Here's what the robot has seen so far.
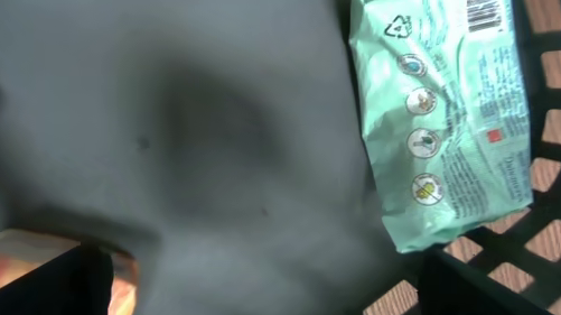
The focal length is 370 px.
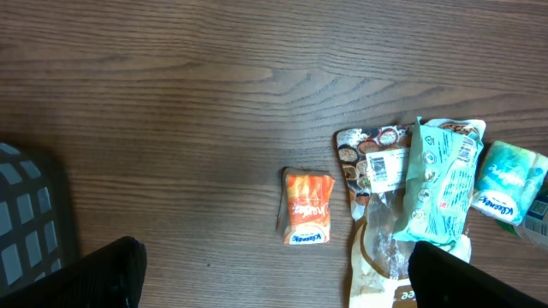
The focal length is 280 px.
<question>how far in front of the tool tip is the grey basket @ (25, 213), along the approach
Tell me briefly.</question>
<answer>Close to 0.10m.</answer>
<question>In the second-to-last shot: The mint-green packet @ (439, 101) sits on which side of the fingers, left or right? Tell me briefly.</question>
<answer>Right.</answer>
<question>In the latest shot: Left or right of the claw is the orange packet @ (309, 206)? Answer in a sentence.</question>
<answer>It's right for the orange packet @ (309, 206).</answer>
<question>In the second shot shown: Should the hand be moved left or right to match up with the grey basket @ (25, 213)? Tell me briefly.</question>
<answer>From what I can see, left.</answer>
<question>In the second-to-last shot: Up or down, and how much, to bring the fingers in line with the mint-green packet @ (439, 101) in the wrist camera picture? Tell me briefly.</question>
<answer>0.02m up.</answer>
